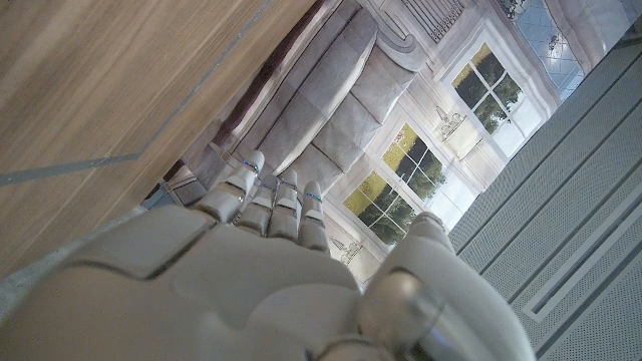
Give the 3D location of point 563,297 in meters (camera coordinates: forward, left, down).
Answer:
(1.068, -1.148, 0.483)

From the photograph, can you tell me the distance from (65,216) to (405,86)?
858mm

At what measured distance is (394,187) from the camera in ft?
2.503

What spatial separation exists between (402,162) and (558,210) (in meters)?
1.258

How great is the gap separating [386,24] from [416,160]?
412mm

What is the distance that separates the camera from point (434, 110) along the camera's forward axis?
2.547ft

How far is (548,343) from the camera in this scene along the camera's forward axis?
3.300 feet

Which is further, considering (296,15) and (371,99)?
(371,99)

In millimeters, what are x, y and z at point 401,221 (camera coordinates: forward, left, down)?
(795, -279, 109)

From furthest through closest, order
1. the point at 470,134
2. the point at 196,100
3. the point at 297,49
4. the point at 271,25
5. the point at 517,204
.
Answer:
the point at 517,204 → the point at 470,134 → the point at 297,49 → the point at 271,25 → the point at 196,100

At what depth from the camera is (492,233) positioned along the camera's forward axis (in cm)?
148.4

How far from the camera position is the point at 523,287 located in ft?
3.930

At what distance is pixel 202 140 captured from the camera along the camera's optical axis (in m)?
0.660

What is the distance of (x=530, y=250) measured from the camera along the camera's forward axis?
1.286 meters

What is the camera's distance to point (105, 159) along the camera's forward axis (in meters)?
0.328

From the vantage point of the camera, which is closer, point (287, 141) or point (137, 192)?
point (137, 192)

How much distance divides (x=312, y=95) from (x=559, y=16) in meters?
0.882

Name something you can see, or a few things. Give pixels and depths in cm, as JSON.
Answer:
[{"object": "tape", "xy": [60, 171], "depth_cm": 26.4}]
